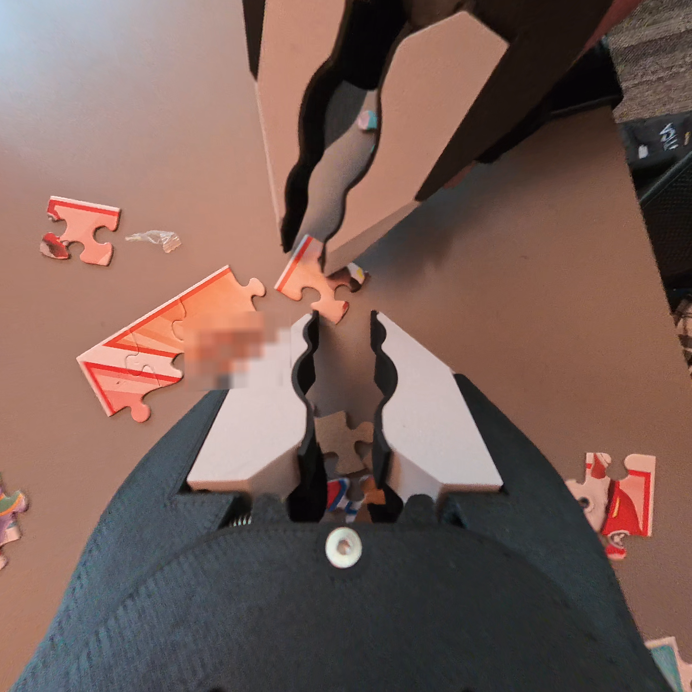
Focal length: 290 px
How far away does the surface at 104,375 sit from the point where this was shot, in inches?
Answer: 6.3 in.
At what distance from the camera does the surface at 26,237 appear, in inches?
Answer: 6.4 in.
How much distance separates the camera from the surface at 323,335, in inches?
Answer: 6.1 in.
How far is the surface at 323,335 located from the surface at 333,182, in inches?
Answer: 3.3 in.
